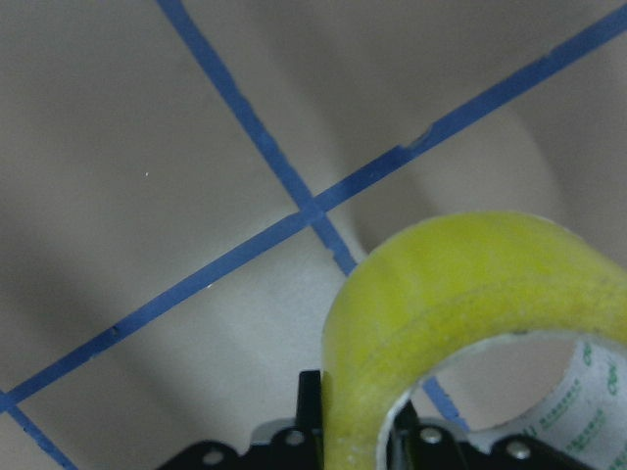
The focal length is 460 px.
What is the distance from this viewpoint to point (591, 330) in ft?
0.357

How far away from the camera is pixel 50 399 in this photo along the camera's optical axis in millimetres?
287

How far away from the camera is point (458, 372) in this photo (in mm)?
254

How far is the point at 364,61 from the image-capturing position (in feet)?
0.675

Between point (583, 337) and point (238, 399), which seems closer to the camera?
point (583, 337)

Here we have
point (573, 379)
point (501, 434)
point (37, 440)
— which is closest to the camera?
point (573, 379)

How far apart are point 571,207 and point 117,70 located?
0.746 feet

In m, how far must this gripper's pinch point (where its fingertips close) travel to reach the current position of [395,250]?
0.061

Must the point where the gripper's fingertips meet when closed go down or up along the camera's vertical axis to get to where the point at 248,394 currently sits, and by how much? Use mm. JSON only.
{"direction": "down", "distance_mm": 36}

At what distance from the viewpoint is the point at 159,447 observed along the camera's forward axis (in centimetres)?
29.2

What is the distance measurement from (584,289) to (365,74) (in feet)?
0.454

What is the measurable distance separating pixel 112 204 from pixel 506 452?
0.699 feet

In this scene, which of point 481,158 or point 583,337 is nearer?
point 583,337

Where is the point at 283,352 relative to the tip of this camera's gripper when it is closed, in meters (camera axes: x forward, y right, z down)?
(0.099, -0.030, 0.008)

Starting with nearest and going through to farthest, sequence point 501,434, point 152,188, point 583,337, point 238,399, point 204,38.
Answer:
point 583,337 < point 501,434 < point 204,38 < point 152,188 < point 238,399

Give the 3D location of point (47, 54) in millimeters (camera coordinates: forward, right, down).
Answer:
(217, -128, -87)

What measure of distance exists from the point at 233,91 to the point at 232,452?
0.531 feet

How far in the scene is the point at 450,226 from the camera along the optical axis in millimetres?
130

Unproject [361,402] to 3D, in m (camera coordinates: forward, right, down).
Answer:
(0.112, 0.011, 0.041)

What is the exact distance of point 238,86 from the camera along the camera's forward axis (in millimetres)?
214

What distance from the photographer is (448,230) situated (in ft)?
0.422

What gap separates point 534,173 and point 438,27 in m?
0.081

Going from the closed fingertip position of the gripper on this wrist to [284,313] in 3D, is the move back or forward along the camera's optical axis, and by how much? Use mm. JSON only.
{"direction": "forward", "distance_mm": 91}

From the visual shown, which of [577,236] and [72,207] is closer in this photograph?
[577,236]

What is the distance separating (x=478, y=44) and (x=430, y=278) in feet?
0.442

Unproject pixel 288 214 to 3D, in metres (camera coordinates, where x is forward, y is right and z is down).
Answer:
(0.232, -0.013, -0.011)

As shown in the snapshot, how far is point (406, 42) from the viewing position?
0.662 ft
